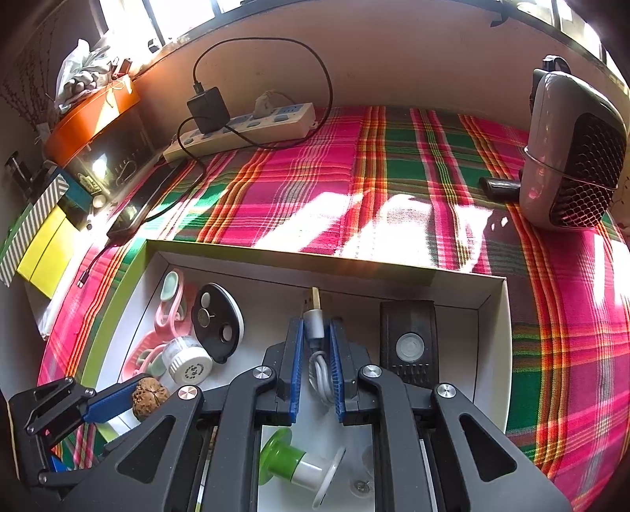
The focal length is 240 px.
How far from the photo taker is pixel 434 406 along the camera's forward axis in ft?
0.200

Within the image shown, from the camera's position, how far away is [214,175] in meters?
0.268

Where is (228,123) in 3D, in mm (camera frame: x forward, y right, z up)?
(315, -132, 220)

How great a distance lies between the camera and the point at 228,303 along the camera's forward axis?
0.124 metres

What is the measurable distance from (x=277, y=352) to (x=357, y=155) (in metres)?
0.210

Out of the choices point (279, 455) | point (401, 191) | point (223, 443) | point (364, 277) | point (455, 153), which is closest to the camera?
point (223, 443)

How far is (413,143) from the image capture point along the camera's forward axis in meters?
0.231

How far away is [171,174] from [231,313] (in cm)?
28.3

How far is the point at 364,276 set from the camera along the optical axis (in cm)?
11.9

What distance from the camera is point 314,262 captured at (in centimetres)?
12.2

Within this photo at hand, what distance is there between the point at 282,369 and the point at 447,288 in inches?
3.39

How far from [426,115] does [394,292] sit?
29.9 centimetres

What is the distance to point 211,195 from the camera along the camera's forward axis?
0.238m

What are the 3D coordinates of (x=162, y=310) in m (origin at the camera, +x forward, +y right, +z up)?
(0.137, -0.100, -0.031)

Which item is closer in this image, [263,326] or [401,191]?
[263,326]

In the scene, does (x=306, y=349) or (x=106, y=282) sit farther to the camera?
(x=106, y=282)

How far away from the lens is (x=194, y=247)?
147mm
